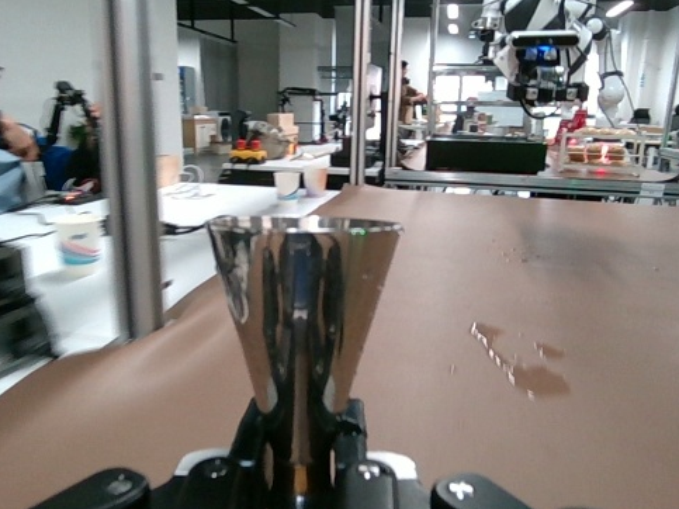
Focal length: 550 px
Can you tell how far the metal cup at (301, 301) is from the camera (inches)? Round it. ~4 inches.
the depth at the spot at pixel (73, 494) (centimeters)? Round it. ~11 centimeters.
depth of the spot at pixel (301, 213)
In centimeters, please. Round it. ~131 centimeters.
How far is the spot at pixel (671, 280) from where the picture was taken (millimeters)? ~843 millimeters.
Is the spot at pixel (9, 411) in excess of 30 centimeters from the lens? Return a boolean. True
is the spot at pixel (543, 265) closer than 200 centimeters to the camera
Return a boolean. True
